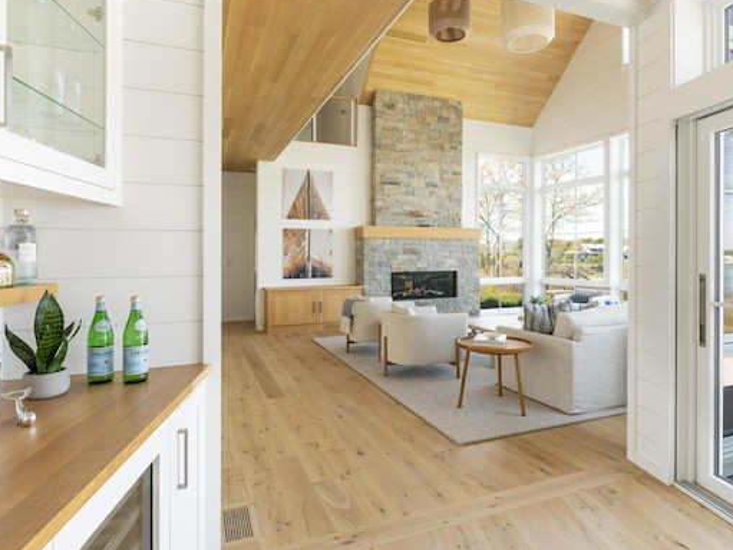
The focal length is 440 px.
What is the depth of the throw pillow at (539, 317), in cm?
388.3
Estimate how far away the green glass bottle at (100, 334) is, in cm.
137.4
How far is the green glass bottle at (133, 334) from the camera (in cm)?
139.5
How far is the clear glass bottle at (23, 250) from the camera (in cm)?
137.7
